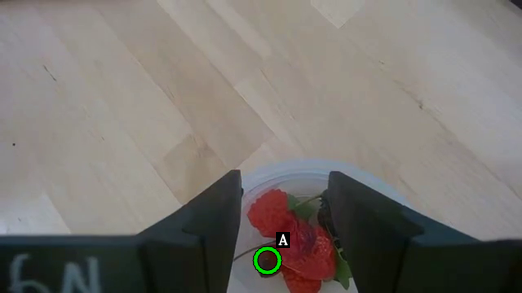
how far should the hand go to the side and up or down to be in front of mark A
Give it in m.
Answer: 0.006m to the left, then 0.079m down
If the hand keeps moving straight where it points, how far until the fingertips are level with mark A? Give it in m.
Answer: Around 0.043m
